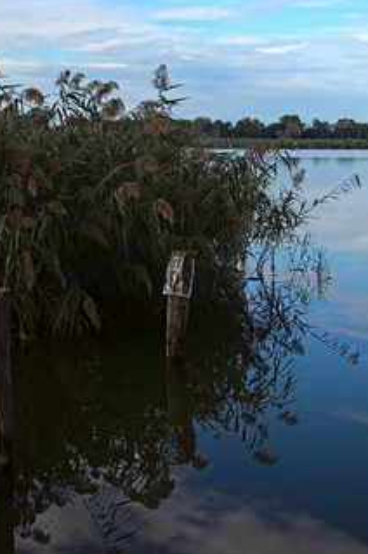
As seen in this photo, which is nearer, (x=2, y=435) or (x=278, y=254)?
(x=2, y=435)

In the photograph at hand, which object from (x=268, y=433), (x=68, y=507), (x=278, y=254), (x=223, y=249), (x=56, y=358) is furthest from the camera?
(x=278, y=254)

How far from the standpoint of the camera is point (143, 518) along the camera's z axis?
18.8 feet

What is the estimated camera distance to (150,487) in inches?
246

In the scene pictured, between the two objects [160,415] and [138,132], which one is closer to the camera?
[160,415]

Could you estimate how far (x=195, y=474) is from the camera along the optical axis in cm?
647

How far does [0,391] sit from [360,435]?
292 cm

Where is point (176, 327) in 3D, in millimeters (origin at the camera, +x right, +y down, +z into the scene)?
(-77, 519, 9057)

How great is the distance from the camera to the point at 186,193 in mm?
10829

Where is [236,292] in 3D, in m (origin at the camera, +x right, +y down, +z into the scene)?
(0.79, 0.23, 12.95)

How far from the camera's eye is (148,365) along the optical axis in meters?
9.27

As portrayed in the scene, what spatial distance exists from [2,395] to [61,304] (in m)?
3.63

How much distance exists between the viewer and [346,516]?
5.57 metres

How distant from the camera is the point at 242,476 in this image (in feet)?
20.9

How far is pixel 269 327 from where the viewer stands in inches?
449

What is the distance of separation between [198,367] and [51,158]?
287 centimetres

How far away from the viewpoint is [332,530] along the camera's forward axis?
5375 mm

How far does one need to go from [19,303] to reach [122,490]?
3885 mm

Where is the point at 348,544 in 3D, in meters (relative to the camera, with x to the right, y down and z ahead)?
(0.98, 1.59, 5.18)

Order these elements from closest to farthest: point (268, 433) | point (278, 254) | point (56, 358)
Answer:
point (268, 433), point (56, 358), point (278, 254)

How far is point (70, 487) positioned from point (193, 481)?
872 mm

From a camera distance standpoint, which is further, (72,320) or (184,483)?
(72,320)

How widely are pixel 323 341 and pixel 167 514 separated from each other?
5136 millimetres
